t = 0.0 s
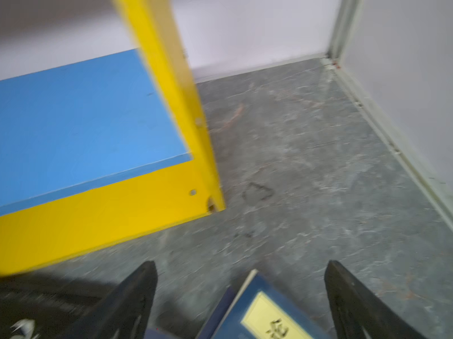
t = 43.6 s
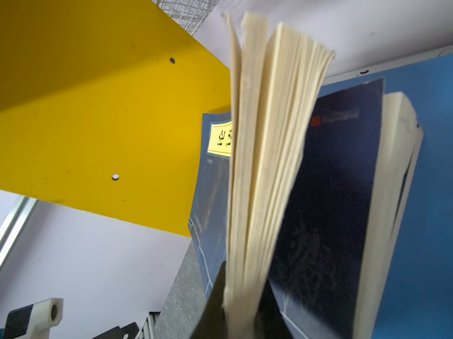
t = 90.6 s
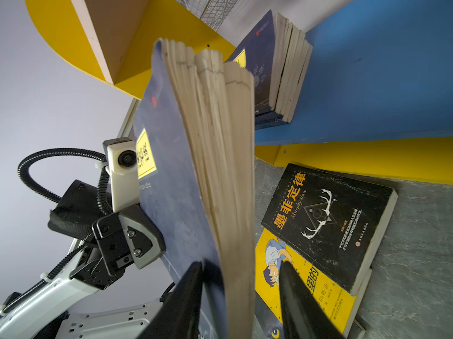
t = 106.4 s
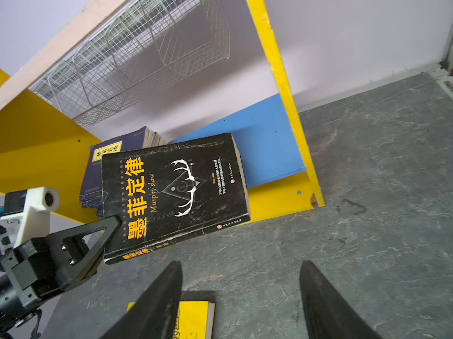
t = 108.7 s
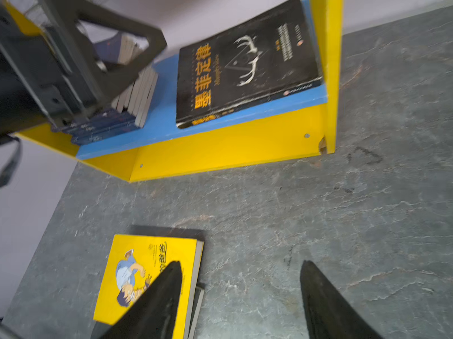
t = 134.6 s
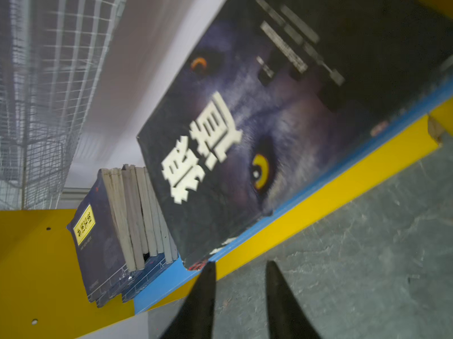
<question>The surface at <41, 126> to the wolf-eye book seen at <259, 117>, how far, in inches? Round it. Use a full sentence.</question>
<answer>In the real scene, the surface at <41, 126> and the wolf-eye book seen at <259, 117> are separated by 9 inches, point to point.</answer>
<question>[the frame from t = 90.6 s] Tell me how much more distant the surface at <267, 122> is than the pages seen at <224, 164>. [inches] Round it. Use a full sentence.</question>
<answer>Along the optical axis, the surface at <267, 122> is offset behind the pages seen at <224, 164> by 9 inches.</answer>
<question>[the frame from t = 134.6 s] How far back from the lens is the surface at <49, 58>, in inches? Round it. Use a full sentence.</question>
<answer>Looking through the camera, the surface at <49, 58> is about 6 inches away.</answer>
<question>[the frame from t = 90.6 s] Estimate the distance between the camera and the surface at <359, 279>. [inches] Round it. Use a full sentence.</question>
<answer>The depth of the surface at <359, 279> is 10 inches.</answer>
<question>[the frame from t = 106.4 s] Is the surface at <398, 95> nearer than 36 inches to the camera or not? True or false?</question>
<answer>true</answer>
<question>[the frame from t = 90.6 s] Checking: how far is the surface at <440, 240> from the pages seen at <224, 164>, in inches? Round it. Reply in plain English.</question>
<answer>Straight-line distance, the surface at <440, 240> to the pages seen at <224, 164>: 11 inches.</answer>
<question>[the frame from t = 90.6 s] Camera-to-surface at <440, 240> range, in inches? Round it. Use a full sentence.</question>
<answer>The distance from the camera to the surface at <440, 240> comes out to 8 inches.</answer>
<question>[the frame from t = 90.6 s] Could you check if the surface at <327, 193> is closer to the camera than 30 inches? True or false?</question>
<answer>true</answer>
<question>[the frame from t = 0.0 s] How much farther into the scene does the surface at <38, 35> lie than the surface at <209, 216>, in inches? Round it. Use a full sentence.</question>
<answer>How much farther the surface at <38, 35> is than the surface at <209, 216> from the camera: 4 inches.</answer>
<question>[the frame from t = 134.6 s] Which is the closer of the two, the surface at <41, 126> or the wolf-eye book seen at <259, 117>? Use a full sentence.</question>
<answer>Checking the surface at <41, 126> against the wolf-eye book seen at <259, 117>, the one with less depth is the wolf-eye book seen at <259, 117>.</answer>
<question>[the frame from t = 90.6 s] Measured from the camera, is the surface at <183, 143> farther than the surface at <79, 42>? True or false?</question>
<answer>false</answer>
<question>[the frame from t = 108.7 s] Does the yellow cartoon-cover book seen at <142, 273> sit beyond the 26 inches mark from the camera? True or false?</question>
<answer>false</answer>
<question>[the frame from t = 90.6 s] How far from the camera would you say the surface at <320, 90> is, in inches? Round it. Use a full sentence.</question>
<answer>The distance from the camera to the surface at <320, 90> is 10 inches.</answer>
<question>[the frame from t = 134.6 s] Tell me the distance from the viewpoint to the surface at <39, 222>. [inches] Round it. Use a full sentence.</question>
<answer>The surface at <39, 222> appears at a camera distance of 14 inches.</answer>
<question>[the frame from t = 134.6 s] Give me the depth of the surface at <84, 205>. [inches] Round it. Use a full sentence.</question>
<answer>The surface at <84, 205> lies at roughly 12 inches from the camera.</answer>
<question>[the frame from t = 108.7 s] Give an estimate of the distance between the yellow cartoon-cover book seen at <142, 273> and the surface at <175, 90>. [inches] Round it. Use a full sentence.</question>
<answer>The direct distance between the yellow cartoon-cover book seen at <142, 273> and the surface at <175, 90> works out to 13 inches.</answer>
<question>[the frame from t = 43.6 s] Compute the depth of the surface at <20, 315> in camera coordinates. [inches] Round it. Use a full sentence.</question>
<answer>The scene depth at the surface at <20, 315> is 11 inches.</answer>
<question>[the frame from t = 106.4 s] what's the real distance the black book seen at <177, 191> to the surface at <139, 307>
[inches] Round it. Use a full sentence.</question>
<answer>The segment joining the black book seen at <177, 191> and the surface at <139, 307> has a length of 9 inches.</answer>
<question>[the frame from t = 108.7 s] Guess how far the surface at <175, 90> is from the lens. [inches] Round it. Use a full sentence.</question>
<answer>The surface at <175, 90> is at a depth of 14 inches.</answer>
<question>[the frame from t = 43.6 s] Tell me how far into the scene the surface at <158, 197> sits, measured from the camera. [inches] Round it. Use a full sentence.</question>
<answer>The surface at <158, 197> has a depth from the camera of 9 inches.</answer>
